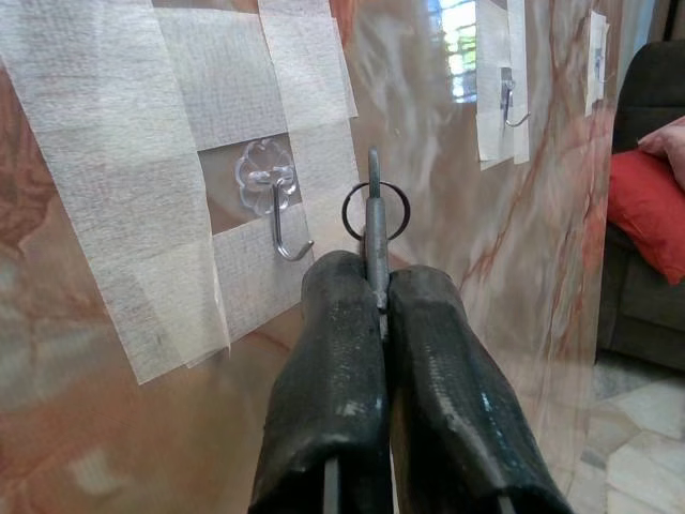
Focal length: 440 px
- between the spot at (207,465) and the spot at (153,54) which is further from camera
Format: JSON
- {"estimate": "spot at (207,465)"}
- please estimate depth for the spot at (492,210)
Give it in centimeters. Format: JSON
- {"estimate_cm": 28.1}
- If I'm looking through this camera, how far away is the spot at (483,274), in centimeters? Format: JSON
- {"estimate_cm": 28.1}
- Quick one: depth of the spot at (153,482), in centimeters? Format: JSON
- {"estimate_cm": 11.5}
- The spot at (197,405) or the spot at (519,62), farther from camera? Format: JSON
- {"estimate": "spot at (519,62)"}
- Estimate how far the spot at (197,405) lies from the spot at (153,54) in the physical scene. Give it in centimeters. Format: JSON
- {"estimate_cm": 9.2}
